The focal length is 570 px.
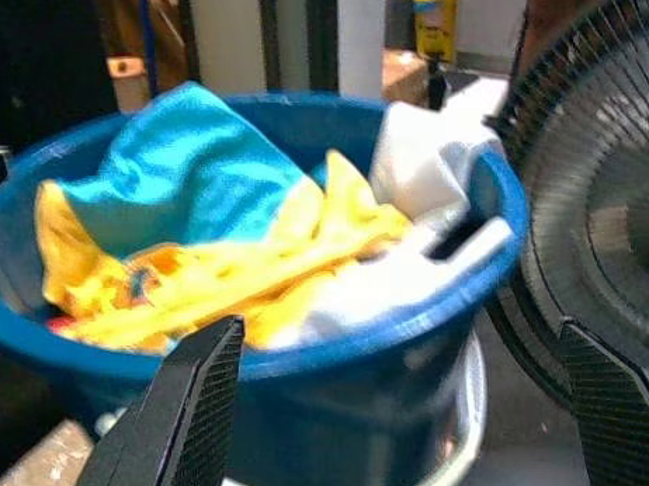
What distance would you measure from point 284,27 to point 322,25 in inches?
3.04

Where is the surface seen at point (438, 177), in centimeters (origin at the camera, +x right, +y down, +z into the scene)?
(7.5, -4.3, 37.3)

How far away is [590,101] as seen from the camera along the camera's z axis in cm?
41.5

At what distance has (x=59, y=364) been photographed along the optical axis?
20.4 centimetres

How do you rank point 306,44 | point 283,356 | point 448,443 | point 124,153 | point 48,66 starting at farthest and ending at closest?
point 306,44, point 48,66, point 124,153, point 448,443, point 283,356

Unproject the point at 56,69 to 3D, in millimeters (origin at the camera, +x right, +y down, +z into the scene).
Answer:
(-239, -155, 522)

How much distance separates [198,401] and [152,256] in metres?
0.317

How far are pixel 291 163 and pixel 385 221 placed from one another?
0.102 m

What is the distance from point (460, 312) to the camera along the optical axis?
230 mm

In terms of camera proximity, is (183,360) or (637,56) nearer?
(183,360)

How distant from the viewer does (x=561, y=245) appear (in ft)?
1.347

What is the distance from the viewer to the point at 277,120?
1.495 ft

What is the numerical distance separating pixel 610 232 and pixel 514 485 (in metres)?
0.438

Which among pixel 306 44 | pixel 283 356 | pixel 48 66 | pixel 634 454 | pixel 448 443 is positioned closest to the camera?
pixel 634 454

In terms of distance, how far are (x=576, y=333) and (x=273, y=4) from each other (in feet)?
3.491

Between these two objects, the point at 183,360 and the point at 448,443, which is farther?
the point at 448,443

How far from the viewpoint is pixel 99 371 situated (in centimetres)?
19.9

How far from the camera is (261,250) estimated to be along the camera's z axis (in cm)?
38.4

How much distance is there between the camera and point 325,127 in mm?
450

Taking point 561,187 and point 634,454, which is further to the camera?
point 561,187

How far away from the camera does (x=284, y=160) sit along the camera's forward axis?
1.488 ft

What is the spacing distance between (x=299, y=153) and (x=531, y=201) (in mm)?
184

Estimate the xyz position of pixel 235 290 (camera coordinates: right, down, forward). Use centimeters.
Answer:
(-5.1, 2.7, 32.8)
